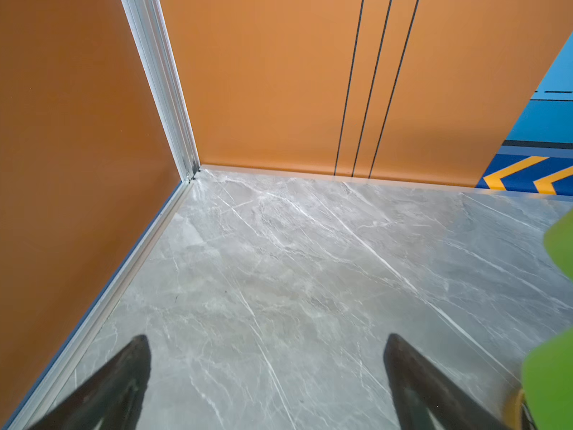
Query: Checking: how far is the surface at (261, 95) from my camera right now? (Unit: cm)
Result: 45.5
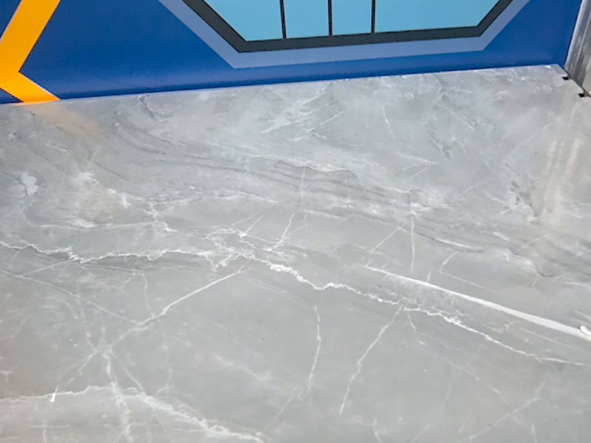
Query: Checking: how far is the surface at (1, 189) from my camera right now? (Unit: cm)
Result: 32.9
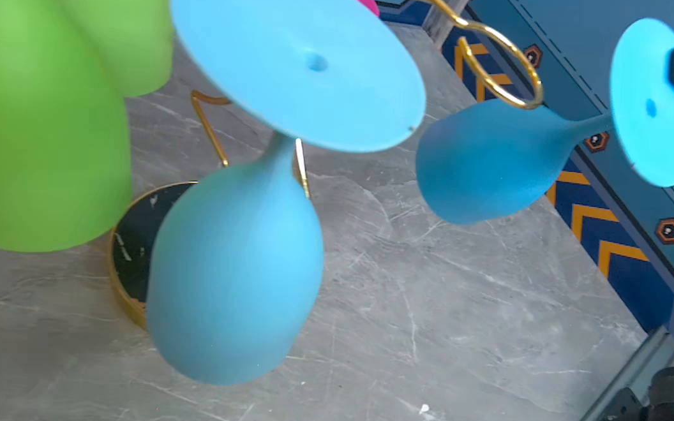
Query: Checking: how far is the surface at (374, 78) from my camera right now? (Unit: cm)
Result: 14.6
